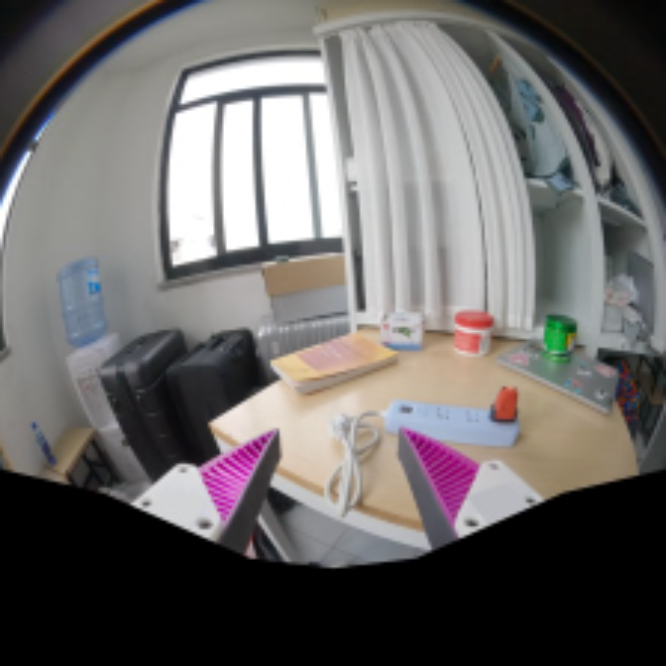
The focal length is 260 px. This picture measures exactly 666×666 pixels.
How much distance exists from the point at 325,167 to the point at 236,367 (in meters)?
1.186

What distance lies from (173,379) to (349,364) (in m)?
0.662

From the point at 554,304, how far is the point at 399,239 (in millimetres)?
711

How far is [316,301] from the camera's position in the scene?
1048mm

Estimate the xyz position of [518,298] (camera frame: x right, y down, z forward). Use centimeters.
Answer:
(45.7, -8.3, 51.7)

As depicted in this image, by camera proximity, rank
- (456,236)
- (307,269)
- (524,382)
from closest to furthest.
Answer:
1. (524,382)
2. (456,236)
3. (307,269)

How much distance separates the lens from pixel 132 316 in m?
1.067

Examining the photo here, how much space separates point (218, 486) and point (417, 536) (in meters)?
0.232

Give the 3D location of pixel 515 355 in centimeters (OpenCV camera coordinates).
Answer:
(40.2, 5.1, 46.8)

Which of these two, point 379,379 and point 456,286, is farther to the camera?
point 456,286

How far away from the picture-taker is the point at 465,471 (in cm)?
9.0

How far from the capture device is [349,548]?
2.198 feet

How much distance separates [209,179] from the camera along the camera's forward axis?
1.153m

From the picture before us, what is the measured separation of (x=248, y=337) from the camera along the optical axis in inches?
43.69

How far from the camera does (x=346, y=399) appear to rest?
43.7 centimetres

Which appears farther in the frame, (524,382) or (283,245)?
(283,245)

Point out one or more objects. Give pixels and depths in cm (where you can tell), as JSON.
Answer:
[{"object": "wooden table", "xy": [313, 414], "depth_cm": 39.9}, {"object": "light-blue power strip", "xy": [456, 423], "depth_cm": 28.8}, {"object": "red-lidded container", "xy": [471, 328], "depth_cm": 51.9}, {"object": "green cup", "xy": [560, 334]}, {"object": "white cable", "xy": [355, 453]}, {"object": "window", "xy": [251, 156]}]

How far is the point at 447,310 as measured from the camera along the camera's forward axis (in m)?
0.655
